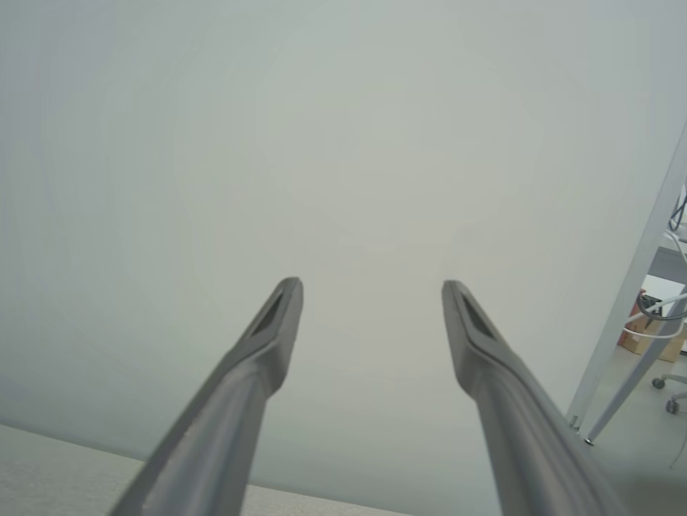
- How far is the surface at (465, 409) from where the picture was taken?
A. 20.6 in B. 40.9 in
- A
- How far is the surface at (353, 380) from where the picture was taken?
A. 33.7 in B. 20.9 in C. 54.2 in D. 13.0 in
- B
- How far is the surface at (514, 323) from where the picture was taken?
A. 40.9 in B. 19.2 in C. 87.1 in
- B
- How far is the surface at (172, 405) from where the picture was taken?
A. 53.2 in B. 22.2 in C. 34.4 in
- B
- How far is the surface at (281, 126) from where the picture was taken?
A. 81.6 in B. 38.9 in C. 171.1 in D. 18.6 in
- D
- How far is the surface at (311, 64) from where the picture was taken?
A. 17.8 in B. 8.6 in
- A
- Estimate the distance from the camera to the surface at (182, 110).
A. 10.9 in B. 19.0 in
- B
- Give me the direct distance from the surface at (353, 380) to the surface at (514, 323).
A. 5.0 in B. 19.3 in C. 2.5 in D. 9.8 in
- D
